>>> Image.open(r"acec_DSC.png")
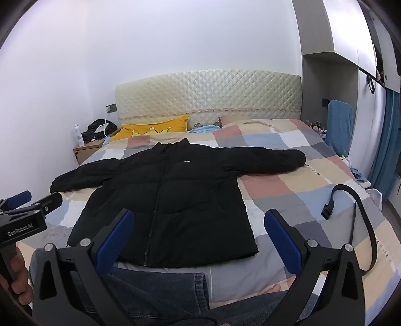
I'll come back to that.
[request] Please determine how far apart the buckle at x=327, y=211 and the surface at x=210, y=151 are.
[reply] 611mm
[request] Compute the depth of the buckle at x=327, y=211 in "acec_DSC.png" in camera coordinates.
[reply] 388mm
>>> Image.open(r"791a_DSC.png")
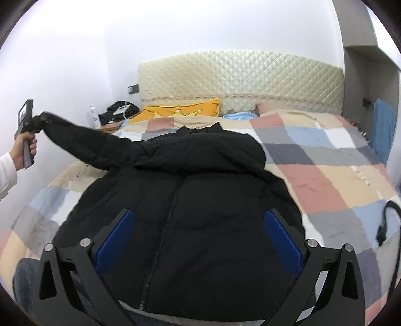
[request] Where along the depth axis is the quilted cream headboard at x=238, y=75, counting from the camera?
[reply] 967mm
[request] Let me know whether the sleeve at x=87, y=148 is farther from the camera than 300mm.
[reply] yes
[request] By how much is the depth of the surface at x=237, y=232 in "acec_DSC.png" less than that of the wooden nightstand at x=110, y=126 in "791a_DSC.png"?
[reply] 760mm
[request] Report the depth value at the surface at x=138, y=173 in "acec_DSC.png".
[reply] 653mm
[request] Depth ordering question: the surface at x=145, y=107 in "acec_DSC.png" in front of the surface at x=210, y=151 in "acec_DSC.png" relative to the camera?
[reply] no
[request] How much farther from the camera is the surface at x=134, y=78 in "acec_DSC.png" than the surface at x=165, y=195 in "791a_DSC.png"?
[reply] 893mm
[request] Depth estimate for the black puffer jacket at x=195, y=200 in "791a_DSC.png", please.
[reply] 341mm
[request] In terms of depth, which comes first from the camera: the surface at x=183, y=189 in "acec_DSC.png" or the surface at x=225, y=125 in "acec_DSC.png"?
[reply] the surface at x=183, y=189 in "acec_DSC.png"
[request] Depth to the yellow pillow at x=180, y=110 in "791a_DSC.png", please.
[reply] 1007mm
